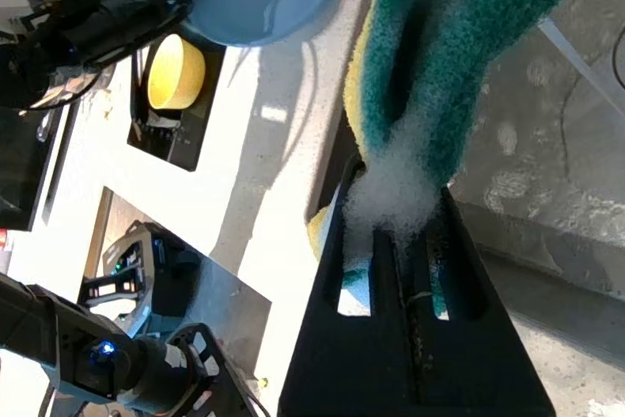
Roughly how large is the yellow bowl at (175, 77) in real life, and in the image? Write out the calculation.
Physical size: about 10.8 cm
Endpoints: (169, 108), (184, 40)
Size in pixels = sqrt((184 - 169)^2 + (108 - 40)^2) = 70 px
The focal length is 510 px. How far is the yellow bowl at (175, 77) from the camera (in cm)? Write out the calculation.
Depth = focal length * physical size / size in pixels = 510 * 10.8 / 70 = 78.7 cm
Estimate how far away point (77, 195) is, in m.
1.27
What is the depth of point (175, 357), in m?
0.69
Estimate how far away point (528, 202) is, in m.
0.61
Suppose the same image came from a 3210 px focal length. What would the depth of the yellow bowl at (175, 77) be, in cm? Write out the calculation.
Depth = focal length * physical size / size in pixels = 3210 * 10.8 / 70 = 495.3 cm
